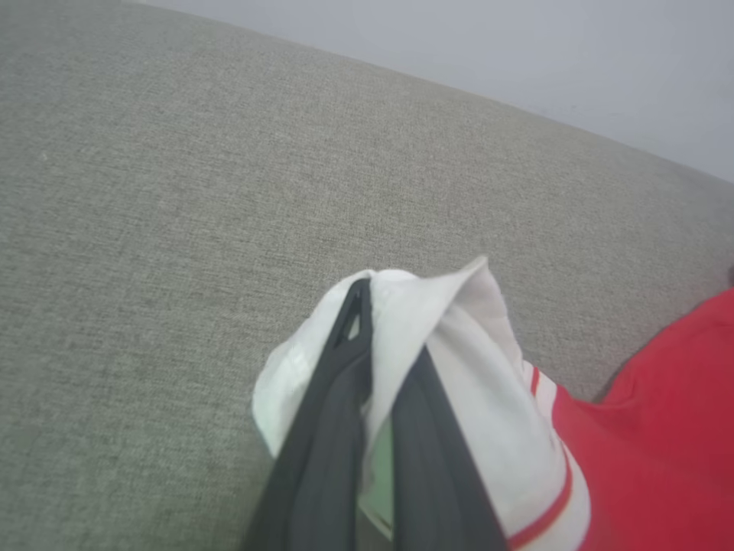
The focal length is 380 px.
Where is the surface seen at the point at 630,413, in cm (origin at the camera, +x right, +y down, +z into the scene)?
(13.1, 6.9, 17.8)

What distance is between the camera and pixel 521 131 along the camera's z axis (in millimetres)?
342

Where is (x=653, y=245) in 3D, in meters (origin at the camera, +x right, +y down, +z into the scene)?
(0.221, -0.023, 0.273)

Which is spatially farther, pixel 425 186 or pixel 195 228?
pixel 425 186

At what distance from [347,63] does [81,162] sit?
25.3 cm

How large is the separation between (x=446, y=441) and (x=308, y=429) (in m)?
0.023

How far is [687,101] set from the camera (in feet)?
1.752

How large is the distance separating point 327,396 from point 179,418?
0.101 meters

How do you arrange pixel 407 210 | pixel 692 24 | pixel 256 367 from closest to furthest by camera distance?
1. pixel 256 367
2. pixel 407 210
3. pixel 692 24

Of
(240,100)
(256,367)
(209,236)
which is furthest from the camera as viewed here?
(240,100)

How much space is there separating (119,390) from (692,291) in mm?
344

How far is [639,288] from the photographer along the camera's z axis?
0.240m

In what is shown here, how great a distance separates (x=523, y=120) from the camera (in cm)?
35.6

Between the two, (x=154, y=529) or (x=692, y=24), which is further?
(x=692, y=24)

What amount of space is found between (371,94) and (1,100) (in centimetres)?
25.2

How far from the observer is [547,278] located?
0.225 m

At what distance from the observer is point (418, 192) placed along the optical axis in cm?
24.6

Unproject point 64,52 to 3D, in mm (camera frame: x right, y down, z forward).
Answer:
(-219, -161, 267)

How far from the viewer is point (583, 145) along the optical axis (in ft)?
1.173

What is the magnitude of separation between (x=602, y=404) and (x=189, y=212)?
229 millimetres

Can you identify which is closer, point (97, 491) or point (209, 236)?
point (97, 491)

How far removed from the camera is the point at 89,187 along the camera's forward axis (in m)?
0.193

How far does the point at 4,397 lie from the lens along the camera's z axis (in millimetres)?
134
